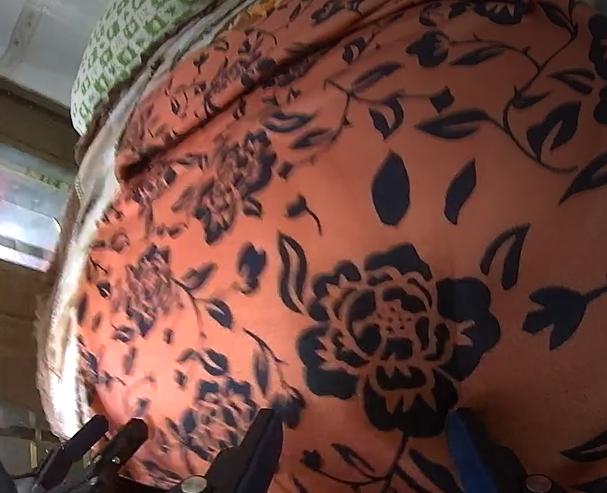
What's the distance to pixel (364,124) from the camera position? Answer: roughly 16.7 centimetres
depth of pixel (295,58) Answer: roughly 25.2 centimetres
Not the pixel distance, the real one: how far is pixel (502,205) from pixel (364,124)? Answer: roughly 8.2 centimetres
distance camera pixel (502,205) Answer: roughly 10.9 centimetres
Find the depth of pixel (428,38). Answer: roughly 16.2 centimetres
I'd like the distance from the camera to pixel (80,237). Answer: roughly 55.5 centimetres
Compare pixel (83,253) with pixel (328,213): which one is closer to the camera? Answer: pixel (328,213)
